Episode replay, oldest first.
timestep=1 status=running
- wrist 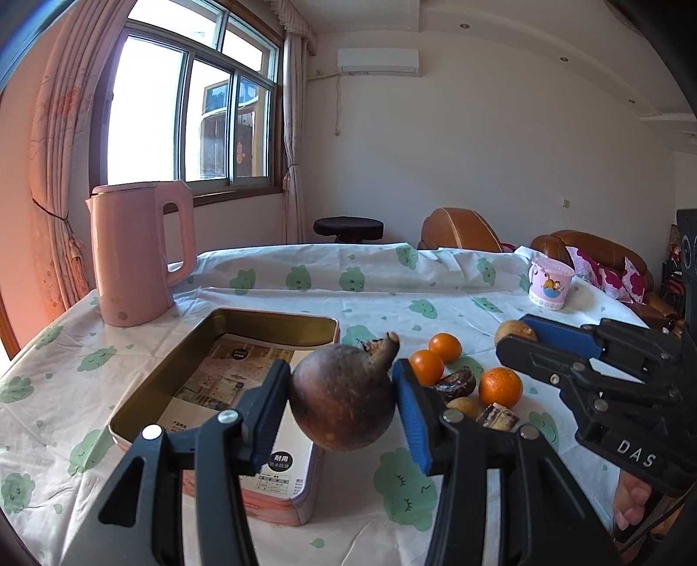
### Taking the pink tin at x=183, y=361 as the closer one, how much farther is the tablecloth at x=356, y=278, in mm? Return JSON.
{"result_mm": 233}

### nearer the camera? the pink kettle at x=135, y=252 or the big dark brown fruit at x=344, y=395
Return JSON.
{"result": "big dark brown fruit"}

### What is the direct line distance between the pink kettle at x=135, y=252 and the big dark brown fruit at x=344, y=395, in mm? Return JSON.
{"result_mm": 378}

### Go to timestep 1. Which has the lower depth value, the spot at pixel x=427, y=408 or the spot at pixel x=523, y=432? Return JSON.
{"result": "spot at pixel x=523, y=432"}

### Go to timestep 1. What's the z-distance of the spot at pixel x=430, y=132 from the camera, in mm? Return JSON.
{"result_mm": 2070}

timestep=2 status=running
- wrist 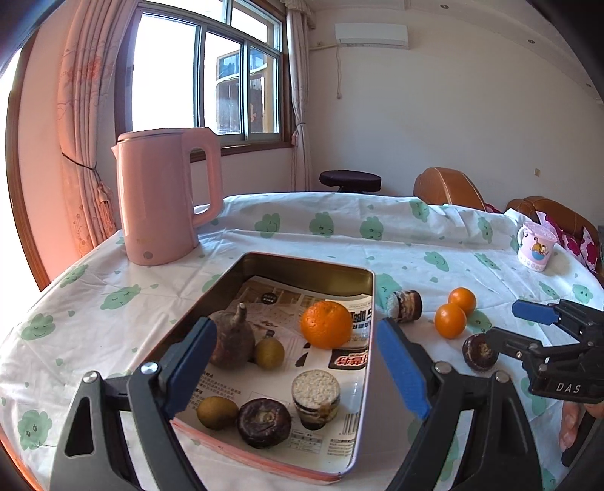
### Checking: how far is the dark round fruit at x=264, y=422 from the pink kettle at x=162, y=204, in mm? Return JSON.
{"result_mm": 320}

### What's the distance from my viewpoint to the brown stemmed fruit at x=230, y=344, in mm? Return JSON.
{"result_mm": 158}

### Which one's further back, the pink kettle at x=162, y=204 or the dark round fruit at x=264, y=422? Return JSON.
{"result": "pink kettle"}

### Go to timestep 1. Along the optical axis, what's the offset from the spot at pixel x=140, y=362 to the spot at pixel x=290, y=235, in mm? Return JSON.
{"result_mm": 2138}

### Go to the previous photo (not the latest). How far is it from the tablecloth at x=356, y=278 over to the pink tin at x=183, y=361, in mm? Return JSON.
{"result_mm": 312}

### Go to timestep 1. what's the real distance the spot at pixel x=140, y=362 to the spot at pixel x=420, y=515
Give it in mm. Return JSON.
{"result_mm": 321}

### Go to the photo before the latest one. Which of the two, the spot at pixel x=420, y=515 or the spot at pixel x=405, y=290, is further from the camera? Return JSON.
{"result": "spot at pixel x=405, y=290"}

